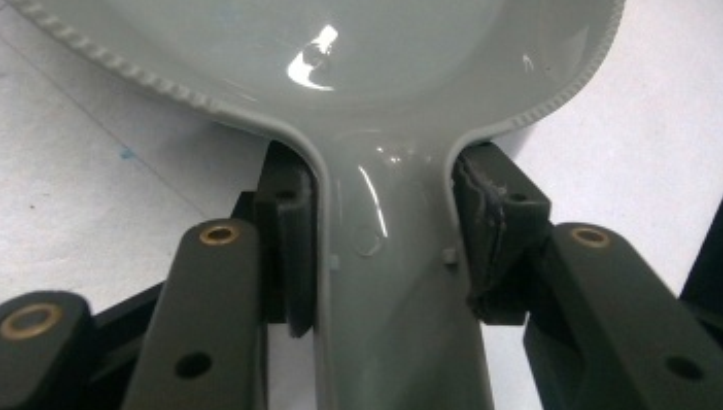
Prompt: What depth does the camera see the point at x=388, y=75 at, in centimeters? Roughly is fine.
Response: 12

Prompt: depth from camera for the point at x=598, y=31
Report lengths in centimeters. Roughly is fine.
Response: 11

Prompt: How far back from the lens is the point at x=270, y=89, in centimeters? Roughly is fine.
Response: 11

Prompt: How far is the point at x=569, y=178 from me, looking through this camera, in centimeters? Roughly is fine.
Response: 15

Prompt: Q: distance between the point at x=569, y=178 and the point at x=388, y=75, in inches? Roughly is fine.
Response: 3

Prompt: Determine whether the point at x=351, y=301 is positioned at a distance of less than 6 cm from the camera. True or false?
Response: false

